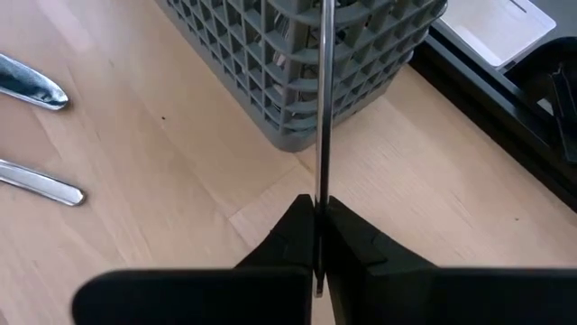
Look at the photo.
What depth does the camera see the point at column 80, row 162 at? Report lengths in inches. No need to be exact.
6 inches
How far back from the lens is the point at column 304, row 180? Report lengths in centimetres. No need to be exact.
15 centimetres
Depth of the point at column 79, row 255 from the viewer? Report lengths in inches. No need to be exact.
5 inches
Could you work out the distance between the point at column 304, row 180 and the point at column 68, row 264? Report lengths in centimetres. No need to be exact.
11 centimetres
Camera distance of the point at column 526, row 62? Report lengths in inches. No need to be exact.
7 inches
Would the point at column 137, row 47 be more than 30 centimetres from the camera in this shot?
no
